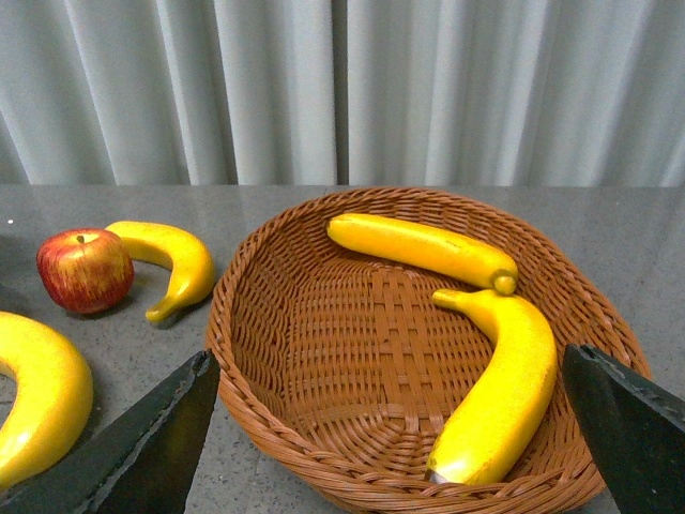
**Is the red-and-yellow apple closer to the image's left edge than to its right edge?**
Yes

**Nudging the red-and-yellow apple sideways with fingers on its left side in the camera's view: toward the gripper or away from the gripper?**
Toward the gripper

